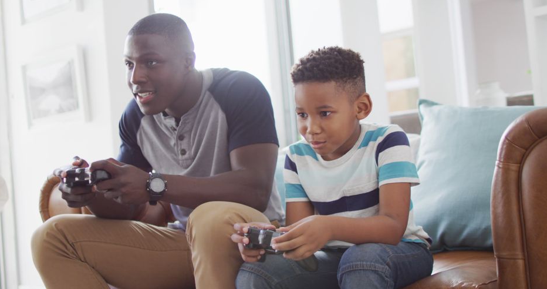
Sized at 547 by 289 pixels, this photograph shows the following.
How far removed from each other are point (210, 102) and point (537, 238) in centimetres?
94

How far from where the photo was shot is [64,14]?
10.8 ft

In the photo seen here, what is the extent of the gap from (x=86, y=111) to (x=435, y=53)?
5.89ft

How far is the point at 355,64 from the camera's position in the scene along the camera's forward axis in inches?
53.7

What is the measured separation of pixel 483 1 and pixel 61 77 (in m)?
7.58

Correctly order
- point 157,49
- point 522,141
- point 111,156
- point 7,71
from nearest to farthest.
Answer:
point 522,141 → point 157,49 → point 111,156 → point 7,71

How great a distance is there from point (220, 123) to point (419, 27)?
131 cm

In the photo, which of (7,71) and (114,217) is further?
(7,71)

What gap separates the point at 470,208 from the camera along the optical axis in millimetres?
1676

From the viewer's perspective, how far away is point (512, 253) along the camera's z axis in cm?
121

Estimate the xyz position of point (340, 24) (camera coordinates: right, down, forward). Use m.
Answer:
(0.39, -0.71, 3.51)

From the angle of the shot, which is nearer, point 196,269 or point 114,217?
point 196,269

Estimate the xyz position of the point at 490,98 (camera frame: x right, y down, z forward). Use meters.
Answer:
(0.95, -0.20, 2.63)

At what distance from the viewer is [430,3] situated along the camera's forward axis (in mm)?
2656

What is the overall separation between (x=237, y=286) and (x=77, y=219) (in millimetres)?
549

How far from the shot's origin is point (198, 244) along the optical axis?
1.30m

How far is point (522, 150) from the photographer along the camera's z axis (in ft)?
3.99

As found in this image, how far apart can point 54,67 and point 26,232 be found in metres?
1.08

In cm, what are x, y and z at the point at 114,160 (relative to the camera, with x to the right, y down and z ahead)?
(-41, 4, 153)

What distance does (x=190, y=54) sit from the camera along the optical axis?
67.8 inches

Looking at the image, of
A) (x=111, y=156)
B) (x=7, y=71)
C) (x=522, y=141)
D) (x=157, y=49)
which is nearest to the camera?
(x=522, y=141)

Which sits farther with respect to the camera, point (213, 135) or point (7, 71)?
point (7, 71)

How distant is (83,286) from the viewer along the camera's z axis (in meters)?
1.51
